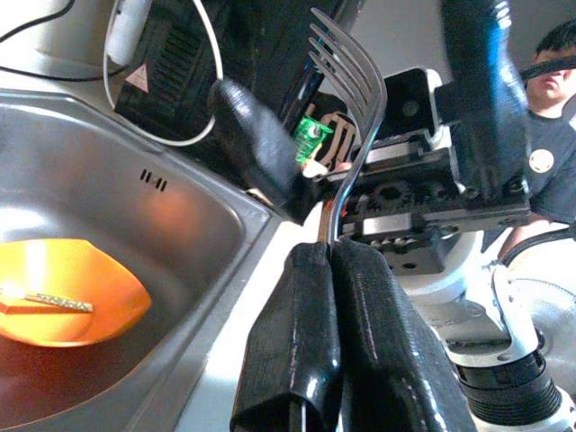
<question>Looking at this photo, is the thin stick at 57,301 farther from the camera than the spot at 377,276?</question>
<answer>Yep.</answer>
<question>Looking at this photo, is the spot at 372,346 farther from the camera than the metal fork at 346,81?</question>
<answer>Nope.</answer>
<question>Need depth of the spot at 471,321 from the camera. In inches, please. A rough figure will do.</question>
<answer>Roughly 9 in from the viewpoint.</answer>
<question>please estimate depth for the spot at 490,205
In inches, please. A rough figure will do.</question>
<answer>Around 5 in.</answer>
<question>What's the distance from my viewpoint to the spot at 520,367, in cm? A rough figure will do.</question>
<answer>Looks like 23 cm.</answer>
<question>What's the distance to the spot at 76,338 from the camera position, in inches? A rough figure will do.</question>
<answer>Looks like 16 in.</answer>
